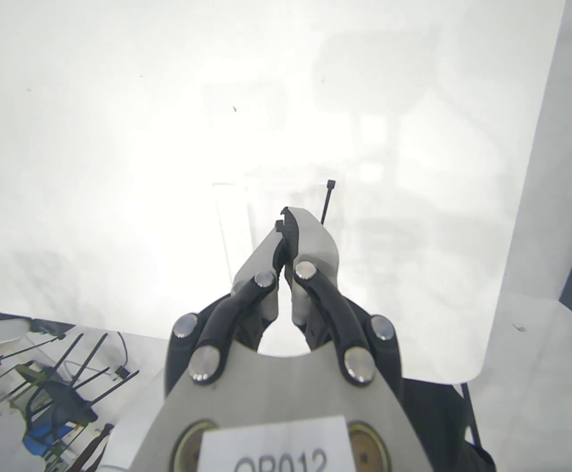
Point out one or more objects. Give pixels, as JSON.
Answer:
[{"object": "thin black square-headed zip tie", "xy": [327, 201]}, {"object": "printed white label", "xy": [275, 443]}]

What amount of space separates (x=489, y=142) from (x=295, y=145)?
0.125m

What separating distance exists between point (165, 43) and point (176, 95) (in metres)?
0.034

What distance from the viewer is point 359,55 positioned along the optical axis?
0.414 feet

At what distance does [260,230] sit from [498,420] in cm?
205.9

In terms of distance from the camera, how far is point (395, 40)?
119 mm

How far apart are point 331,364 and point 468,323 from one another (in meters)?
0.188

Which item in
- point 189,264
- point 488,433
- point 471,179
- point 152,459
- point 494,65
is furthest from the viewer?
point 488,433

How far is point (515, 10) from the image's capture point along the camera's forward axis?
0.332 ft

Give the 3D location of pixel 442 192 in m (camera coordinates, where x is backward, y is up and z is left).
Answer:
(-0.144, 0.024, -0.110)

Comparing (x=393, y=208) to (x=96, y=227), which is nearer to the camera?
(x=393, y=208)

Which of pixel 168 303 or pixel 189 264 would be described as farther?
pixel 168 303

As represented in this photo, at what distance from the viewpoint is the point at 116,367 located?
2272 millimetres

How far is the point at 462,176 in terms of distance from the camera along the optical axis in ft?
0.450

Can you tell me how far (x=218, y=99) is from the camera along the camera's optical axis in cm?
16.0

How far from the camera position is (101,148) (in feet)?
0.697

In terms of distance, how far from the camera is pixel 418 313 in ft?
0.611

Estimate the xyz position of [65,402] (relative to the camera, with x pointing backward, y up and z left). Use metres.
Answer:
(-1.691, -1.523, 1.938)
